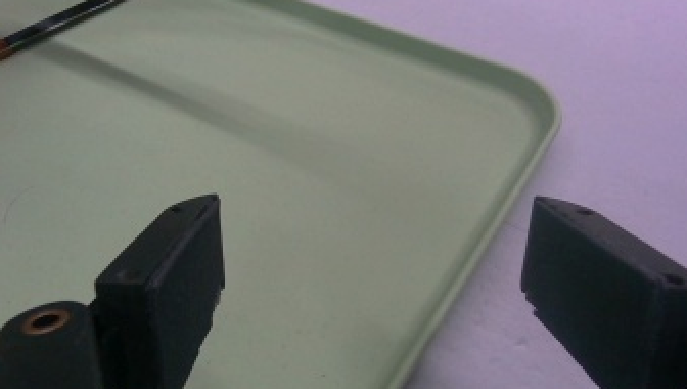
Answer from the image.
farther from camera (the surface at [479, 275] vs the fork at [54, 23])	The fork at [54, 23].
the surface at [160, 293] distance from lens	2.6 inches.
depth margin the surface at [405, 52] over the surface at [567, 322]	6.0 inches.
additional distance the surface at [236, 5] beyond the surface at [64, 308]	8.7 inches.
